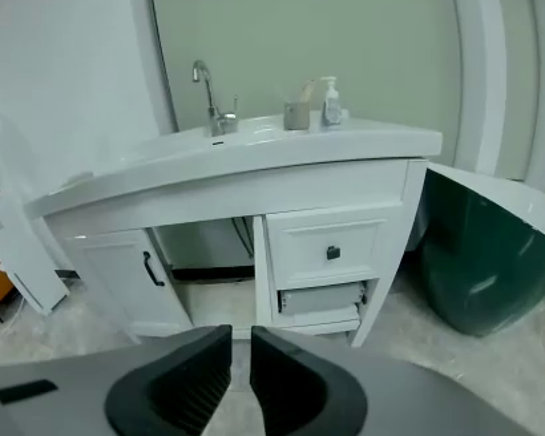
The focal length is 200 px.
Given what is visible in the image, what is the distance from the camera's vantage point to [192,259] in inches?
39.82

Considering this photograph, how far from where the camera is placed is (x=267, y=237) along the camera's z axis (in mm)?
433

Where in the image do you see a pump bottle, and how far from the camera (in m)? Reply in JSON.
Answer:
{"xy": [330, 101], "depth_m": 0.658}

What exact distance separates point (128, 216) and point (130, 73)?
0.677 meters

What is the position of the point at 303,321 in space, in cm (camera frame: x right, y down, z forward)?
(11.4, 34.9, 63.7)

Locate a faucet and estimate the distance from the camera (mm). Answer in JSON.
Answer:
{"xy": [225, 122], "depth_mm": 697}

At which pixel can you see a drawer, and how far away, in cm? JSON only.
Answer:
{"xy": [332, 246], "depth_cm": 44.7}

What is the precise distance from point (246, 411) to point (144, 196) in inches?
30.63

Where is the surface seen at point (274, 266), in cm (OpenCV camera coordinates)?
(0.6, 11.4, 46.5)

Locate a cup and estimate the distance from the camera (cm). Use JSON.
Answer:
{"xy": [295, 114], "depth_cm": 67.2}

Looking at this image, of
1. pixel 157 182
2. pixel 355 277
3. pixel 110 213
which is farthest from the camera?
pixel 355 277

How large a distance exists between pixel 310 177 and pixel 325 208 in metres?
0.074

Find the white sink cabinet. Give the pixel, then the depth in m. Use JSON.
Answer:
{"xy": [113, 283], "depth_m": 0.492}

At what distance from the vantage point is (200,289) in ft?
2.613

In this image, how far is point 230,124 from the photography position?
0.706 m

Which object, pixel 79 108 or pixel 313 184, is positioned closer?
pixel 313 184

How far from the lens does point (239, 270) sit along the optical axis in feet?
3.472

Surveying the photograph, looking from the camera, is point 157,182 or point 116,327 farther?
point 116,327

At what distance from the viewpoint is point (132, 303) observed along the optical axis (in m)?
0.541

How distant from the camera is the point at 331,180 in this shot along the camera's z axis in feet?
1.249

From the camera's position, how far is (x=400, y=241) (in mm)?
455

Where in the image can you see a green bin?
[483,263]

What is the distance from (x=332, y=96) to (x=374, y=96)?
1.236 feet
